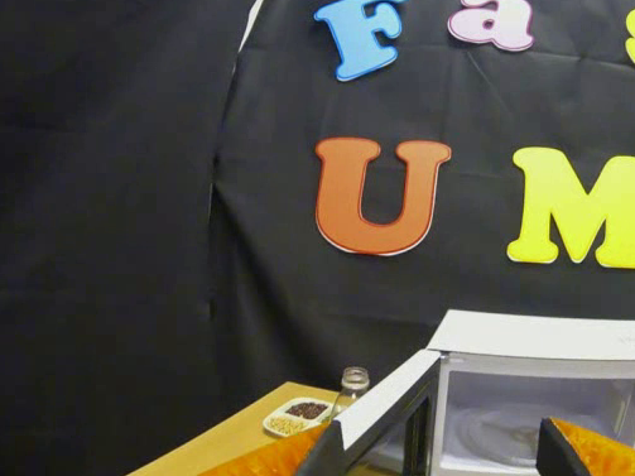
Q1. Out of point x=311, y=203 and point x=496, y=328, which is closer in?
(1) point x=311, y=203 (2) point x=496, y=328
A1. 2

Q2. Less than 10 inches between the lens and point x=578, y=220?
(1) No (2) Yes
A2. 1

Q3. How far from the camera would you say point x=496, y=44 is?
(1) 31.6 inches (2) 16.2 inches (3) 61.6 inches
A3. 1

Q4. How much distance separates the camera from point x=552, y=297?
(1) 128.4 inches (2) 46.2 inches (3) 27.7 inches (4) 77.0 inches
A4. 3

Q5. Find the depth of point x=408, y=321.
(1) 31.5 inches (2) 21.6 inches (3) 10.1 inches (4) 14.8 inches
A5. 1

